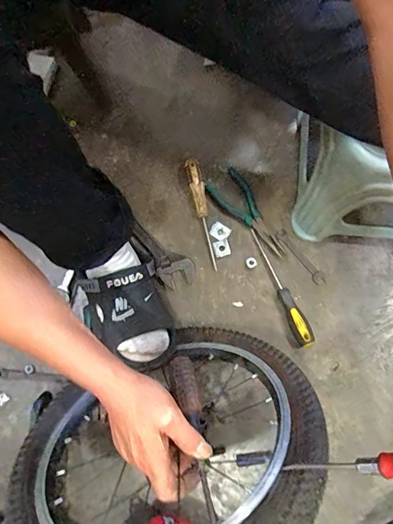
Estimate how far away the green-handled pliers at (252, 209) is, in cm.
72.6
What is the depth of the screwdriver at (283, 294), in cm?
68.4
